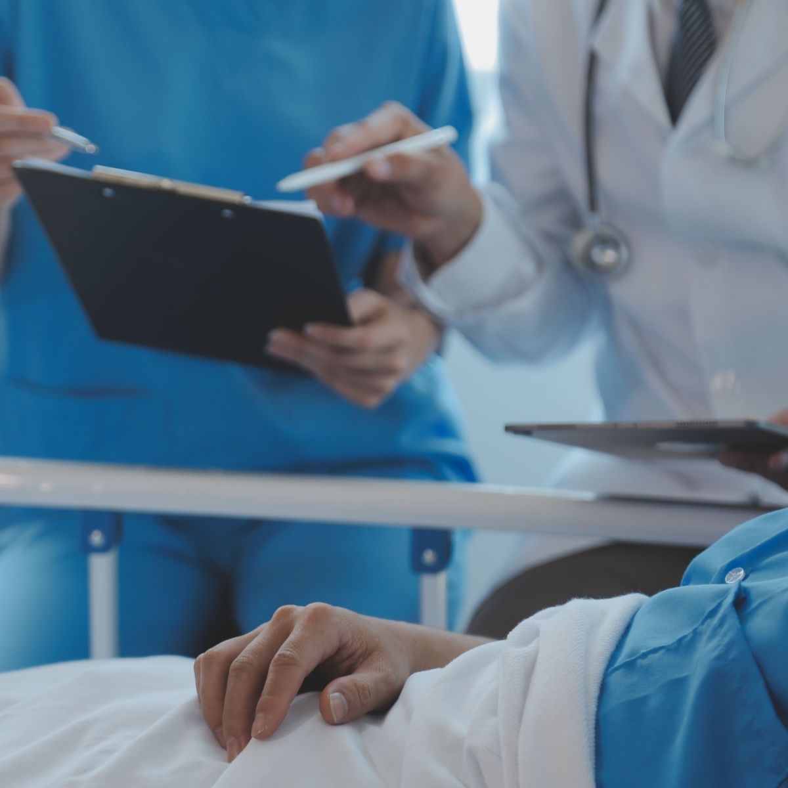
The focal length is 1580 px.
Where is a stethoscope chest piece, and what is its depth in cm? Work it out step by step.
Position in the image: (601, 251)
Endpoints: (575, 234), (627, 269)
Apparent size = sqrt((627 - 575)^2 + (269 - 234)^2) = 63 px
Real size ≈ 5.3 cm
Depth = focal length * real size / apparent size = 1580 * 5.3 / 63 = 132.9 cm
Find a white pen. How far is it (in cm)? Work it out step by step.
Position in the image: (363, 157)
Endpoints: (276, 189), (456, 131)
Apparent size = sqrt((456 - 276)^2 + (189 - 131)^2) = 189 px
Real size ≈ 14.0 cm
Depth = focal length * real size / apparent size = 1580 * 14.0 / 189 = 117.0 cm
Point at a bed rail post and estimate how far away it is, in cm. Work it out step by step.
Position in the image: (102, 579)
Endpoints: (100, 511), (105, 658)
Apparent size = sqrt((105 - 100)^2 + (658 - 511)^2) = 147 px
Real size ≈ 10.4 cm
Depth = focal length * real size / apparent size = 1580 * 10.4 / 147 = 111.8 cm
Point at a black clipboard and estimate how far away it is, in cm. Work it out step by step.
Position in the image: (184, 261)
Endpoints: (37, 213), (347, 312)
Apparent size = sqrt((347 - 37)^2 + (312 - 213)^2) = 325 px
Real size ≈ 23.5 cm
Depth = focal length * real size / apparent size = 1580 * 23.5 / 325 = 114.2 cm
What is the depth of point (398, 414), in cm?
134.4
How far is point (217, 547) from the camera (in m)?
1.310
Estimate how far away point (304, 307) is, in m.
1.166
